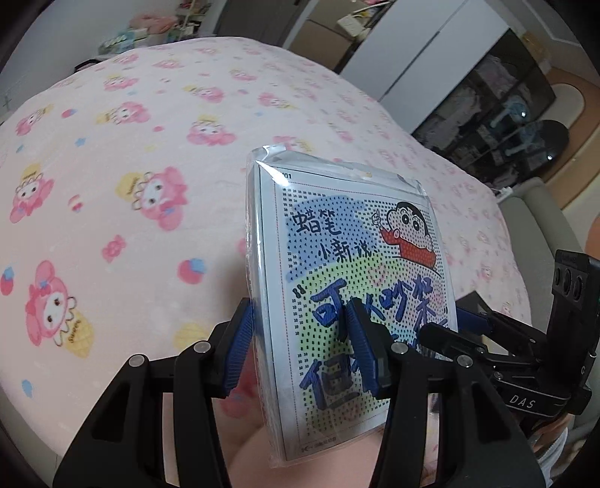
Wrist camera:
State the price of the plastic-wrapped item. Can't tell from the photo.
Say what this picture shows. Black gripper jaws are at a flat, plastic-wrapped item with a cartoon character and Chinese writing on it, above a pale pink patterned bedspread.
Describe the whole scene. A wide-angle view shows a room with a large surface covered in pale pink fabric printed with pink cartoon characters and sweets. In front, black gripper jaws with blue inner pads are at a flat, plastic-wrapped item decorated with a cartoon figure and blue lettering. White cabinet doors and a dark glossy panel are in the background.
How far are the flat plastic-wrapped craft kit at (353, 263) and the pink bedspread at (131, 188) from each other (cm)? Tell me briefly. Roughly 25.2 centimetres.
